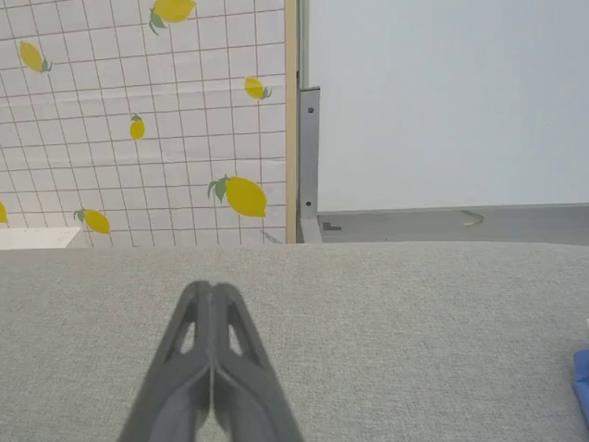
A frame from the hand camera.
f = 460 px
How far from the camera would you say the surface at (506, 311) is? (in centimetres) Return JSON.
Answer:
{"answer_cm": 34.6}
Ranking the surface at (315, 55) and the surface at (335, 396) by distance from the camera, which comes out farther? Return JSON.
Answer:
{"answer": "surface at (315, 55)"}
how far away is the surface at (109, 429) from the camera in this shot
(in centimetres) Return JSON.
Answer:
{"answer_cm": 23.2}
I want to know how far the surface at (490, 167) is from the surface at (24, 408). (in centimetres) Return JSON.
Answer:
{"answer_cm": 110.1}
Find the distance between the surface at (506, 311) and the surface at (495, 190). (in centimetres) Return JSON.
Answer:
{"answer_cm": 88.7}
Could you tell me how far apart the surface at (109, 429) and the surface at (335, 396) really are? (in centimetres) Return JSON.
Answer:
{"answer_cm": 12.8}
